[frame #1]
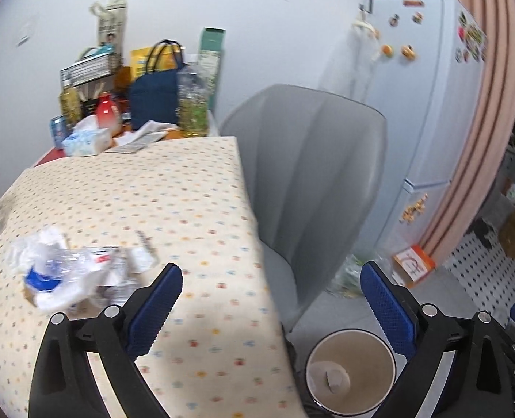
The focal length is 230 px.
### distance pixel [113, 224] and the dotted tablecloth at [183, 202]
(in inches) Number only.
4.7

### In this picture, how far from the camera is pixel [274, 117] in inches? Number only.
22.9

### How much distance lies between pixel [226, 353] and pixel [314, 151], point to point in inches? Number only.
18.7

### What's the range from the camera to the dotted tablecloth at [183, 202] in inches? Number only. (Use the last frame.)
13.8

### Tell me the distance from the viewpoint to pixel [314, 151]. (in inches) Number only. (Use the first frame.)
20.6

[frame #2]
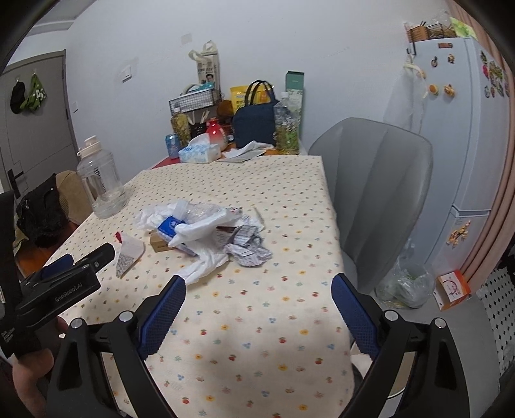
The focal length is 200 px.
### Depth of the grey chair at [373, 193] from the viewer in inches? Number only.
21.0

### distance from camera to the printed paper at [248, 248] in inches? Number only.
10.5

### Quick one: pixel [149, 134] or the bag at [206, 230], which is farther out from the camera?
pixel [149, 134]

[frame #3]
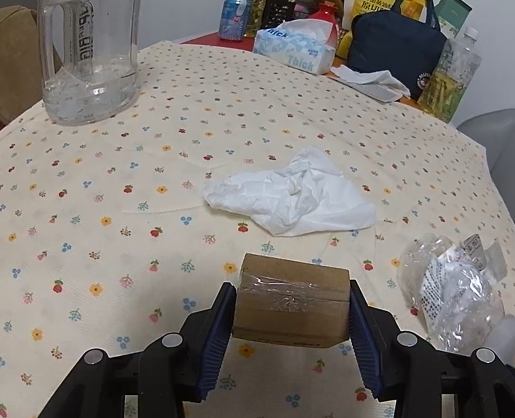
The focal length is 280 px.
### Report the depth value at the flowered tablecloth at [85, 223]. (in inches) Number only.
6.3

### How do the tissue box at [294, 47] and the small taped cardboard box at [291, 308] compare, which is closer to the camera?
small taped cardboard box

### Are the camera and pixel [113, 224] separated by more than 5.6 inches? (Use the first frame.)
Yes

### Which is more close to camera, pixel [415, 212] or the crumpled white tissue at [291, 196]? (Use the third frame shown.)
crumpled white tissue at [291, 196]

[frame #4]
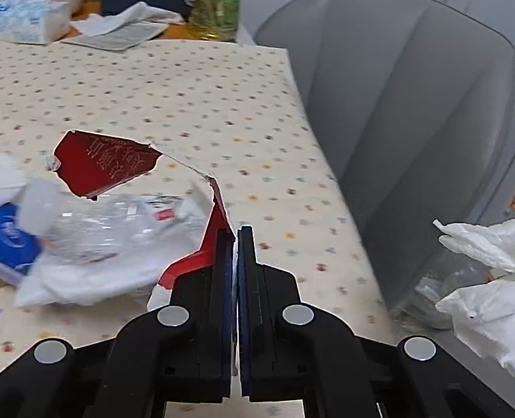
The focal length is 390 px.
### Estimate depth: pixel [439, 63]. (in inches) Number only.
20.6

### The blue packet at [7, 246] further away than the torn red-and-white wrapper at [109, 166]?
Yes

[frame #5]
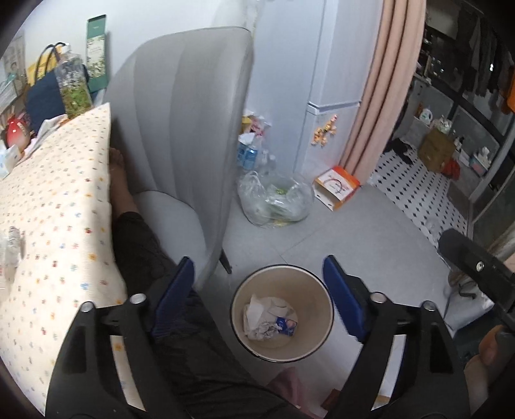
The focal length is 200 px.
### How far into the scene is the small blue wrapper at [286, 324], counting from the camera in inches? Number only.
22.0

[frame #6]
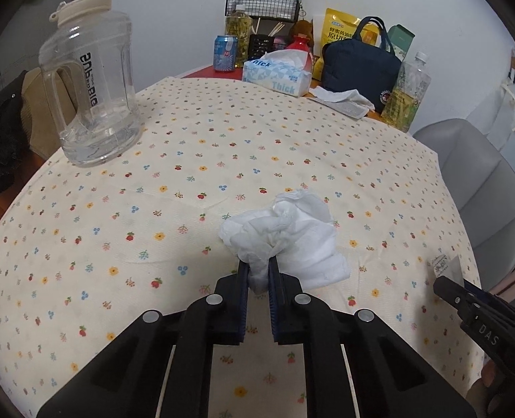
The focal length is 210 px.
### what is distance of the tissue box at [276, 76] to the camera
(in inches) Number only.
14.2

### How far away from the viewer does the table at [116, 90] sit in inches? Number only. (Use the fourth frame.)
17.3

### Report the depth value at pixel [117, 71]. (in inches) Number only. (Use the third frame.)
9.4

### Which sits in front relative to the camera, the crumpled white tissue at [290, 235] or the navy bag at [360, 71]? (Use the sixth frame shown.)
crumpled white tissue

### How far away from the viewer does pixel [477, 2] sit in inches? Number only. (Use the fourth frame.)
36.0

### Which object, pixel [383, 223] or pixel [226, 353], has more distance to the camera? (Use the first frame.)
pixel [383, 223]

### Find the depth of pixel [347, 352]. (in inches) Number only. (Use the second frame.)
6.4

